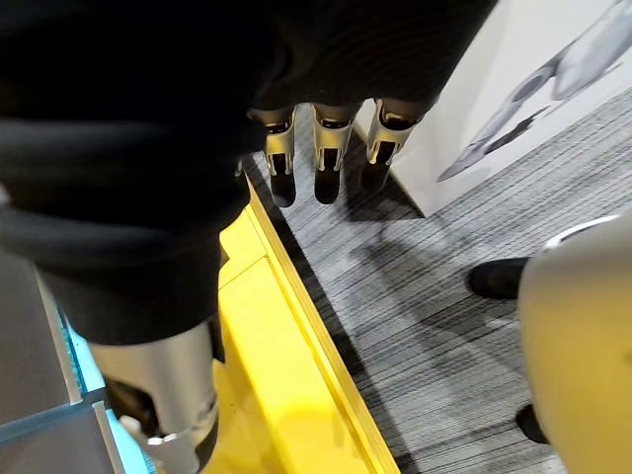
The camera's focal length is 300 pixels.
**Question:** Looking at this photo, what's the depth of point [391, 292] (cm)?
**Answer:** It's roughly 56 centimetres from the lens.

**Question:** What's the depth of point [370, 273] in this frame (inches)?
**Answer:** Its depth is about 23 inches.

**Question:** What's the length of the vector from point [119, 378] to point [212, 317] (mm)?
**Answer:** They're about 23 millimetres apart.

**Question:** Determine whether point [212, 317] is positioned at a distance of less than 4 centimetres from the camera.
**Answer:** no

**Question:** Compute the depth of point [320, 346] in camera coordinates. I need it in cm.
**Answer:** Maybe 42 centimetres.

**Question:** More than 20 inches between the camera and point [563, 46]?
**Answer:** no

